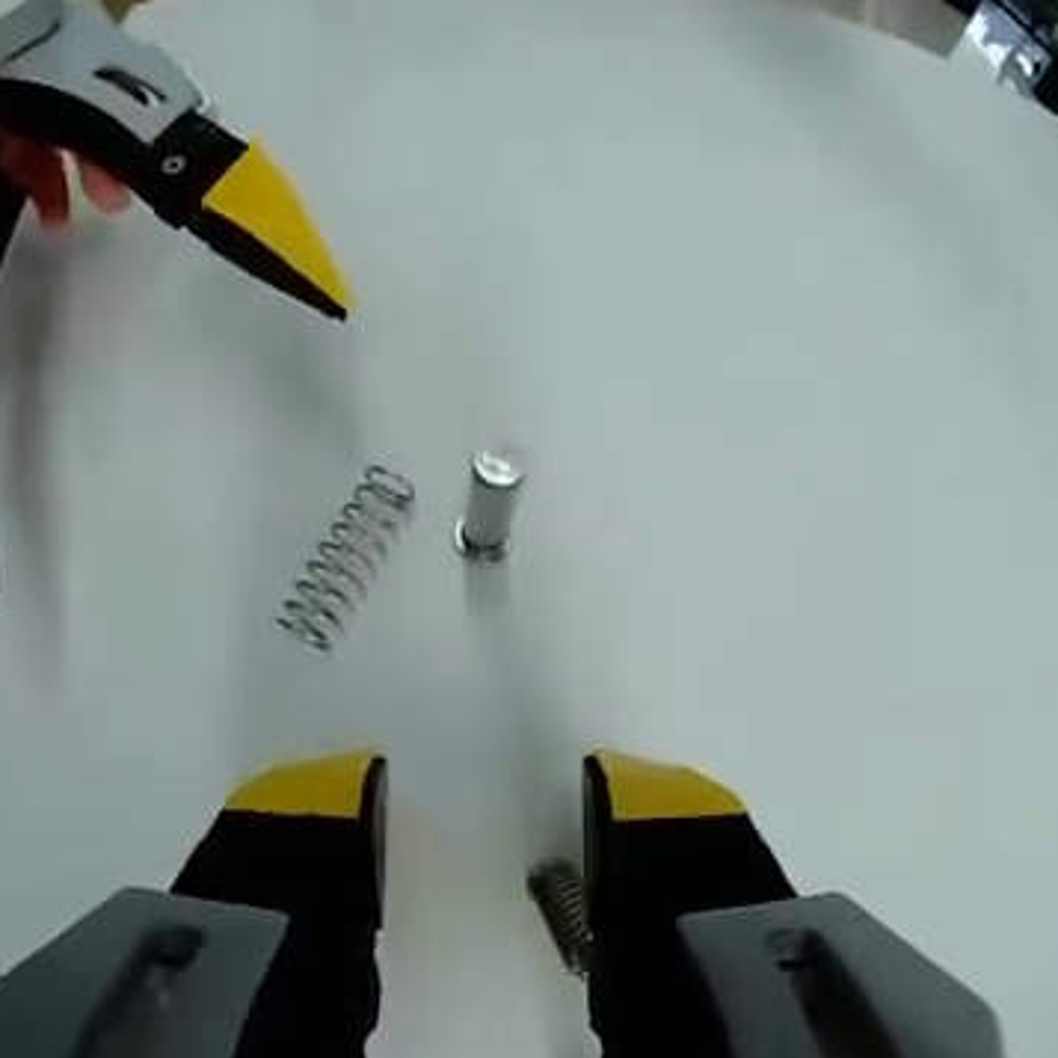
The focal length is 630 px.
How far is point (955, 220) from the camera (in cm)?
25.4
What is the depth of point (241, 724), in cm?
15.8
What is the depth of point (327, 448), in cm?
18.8
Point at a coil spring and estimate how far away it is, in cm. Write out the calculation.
Pixel: (330, 588)
Edges: (302, 637), (396, 476)
Apparent span = sqrt((396 - 302)^2 + (637 - 476)^2) = 186 px
Real span ≈ 5.4 cm
Distance = focal length * real span / apparent span = 630 * 5.4 / 186 = 18.3 cm
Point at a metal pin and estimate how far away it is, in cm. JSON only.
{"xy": [481, 534], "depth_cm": 15.8}
